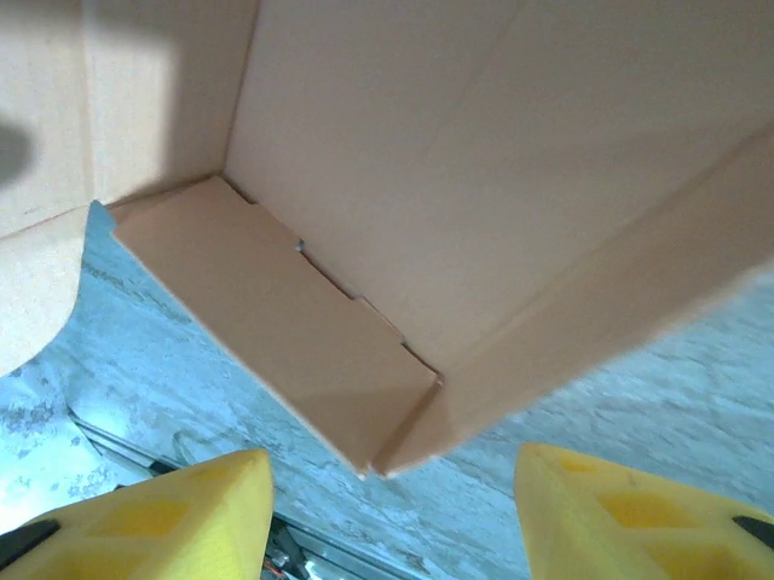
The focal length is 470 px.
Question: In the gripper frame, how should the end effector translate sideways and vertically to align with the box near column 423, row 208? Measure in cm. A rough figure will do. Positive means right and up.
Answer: (1, 4)

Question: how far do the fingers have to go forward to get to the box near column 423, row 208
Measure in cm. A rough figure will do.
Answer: 5

